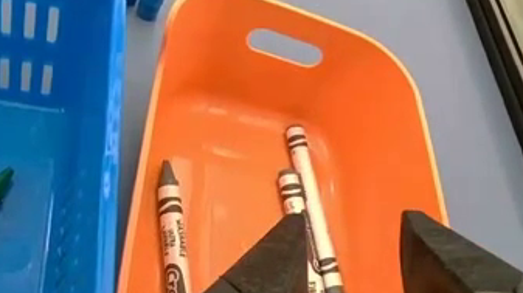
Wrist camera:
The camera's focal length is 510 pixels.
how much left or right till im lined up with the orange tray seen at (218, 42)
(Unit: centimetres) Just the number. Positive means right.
-4
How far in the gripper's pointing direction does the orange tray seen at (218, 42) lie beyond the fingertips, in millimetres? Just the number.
112
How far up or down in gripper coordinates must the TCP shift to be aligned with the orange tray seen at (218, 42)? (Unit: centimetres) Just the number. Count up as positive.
3
